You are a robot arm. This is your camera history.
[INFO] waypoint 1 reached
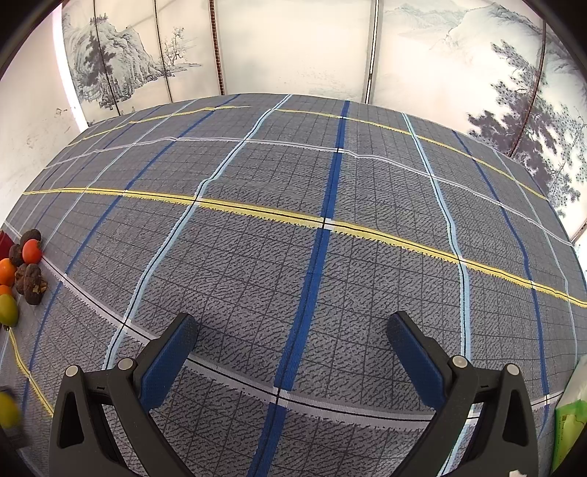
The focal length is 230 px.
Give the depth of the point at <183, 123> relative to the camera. 282 mm
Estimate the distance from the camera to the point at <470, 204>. 170 mm
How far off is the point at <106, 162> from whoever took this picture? 238 mm
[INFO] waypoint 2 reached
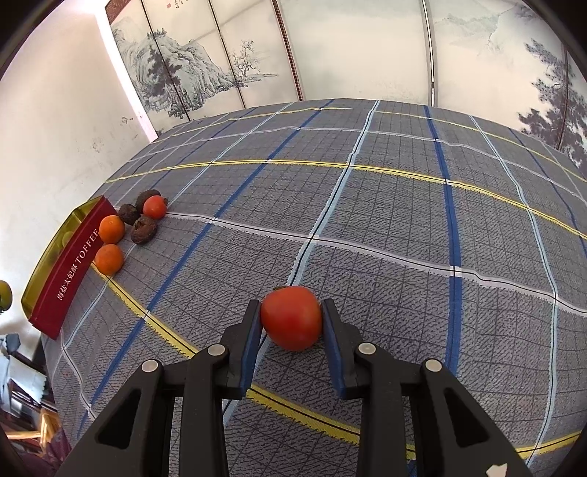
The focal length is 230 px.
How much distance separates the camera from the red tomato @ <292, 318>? 102 mm
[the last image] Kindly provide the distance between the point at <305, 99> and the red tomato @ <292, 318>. 883 mm
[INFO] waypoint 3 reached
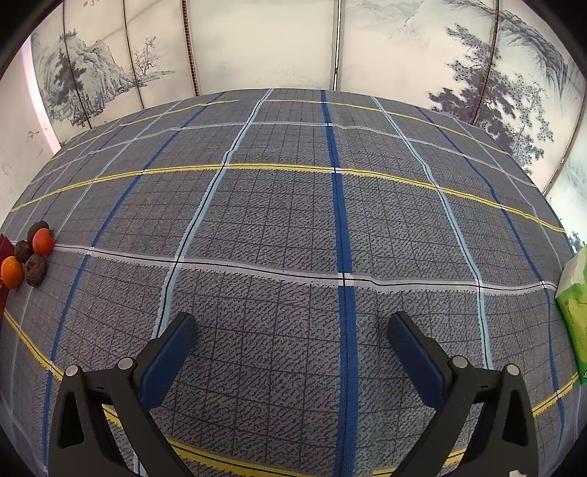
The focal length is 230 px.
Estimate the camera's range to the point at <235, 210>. 162 mm
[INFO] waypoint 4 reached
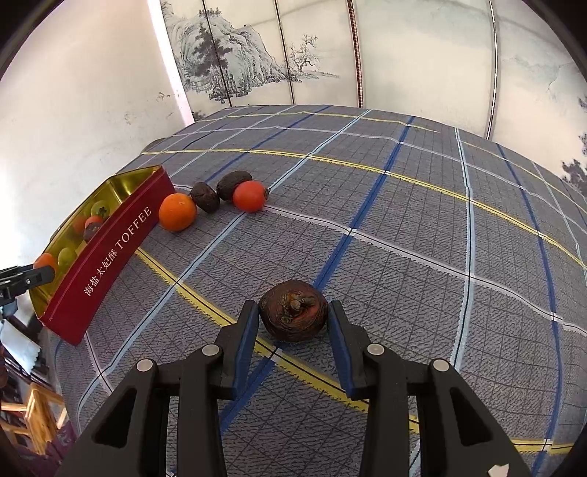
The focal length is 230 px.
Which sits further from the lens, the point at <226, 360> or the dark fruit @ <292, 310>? the dark fruit @ <292, 310>
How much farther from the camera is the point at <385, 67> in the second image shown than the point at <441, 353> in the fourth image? 413 mm
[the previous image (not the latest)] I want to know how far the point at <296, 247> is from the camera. 140 mm
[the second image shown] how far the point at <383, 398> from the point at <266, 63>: 1071 mm
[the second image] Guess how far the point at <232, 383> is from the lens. 64 mm
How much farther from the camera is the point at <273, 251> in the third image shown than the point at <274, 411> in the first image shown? 54 mm
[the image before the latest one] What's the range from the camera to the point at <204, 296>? 121 mm
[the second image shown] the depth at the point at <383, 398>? 51 mm
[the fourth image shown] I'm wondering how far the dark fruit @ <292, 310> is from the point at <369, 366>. 49 mm
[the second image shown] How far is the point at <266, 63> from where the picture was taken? 715 mm
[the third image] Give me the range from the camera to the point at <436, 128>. 289 mm
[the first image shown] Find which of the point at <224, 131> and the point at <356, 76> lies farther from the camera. the point at <356, 76>
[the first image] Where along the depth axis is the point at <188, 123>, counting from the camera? 278 mm
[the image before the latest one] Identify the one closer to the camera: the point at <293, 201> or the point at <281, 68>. the point at <293, 201>
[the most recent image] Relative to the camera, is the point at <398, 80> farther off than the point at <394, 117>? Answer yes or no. yes
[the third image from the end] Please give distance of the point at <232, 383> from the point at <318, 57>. 885 mm
